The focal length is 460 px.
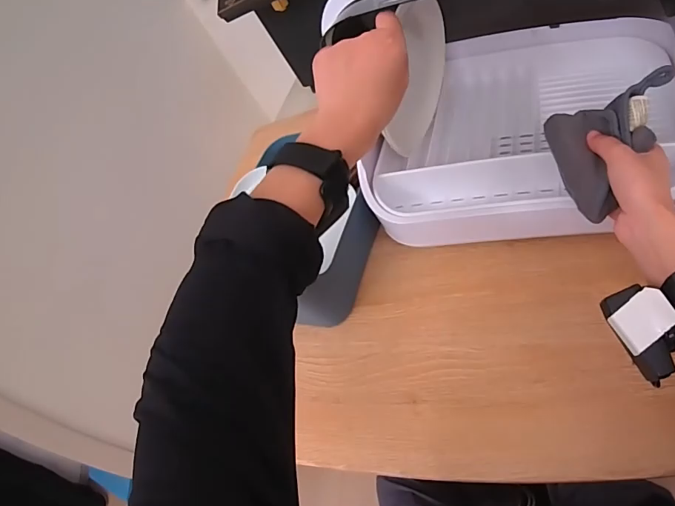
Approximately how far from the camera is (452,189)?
0.497m

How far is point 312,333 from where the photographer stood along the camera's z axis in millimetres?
556

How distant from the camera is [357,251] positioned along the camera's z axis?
0.542 metres

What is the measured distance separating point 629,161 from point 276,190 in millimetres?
262

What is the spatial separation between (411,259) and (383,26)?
0.274m

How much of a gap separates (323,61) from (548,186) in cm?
27.0

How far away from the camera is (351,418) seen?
461 mm

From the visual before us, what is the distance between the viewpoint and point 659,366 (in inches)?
9.49

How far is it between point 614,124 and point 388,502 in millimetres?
649

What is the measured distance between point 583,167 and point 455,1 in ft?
1.011

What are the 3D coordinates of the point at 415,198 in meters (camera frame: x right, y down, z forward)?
(0.089, -0.063, 0.517)

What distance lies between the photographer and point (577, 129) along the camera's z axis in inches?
13.76

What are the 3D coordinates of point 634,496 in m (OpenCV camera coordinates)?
(0.390, 0.347, 0.464)

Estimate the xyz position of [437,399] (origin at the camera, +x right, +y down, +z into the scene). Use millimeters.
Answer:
(93, 143, 418)

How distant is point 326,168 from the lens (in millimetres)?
309

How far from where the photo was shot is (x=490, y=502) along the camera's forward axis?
74.1 cm

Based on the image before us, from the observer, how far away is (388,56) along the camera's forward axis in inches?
13.40
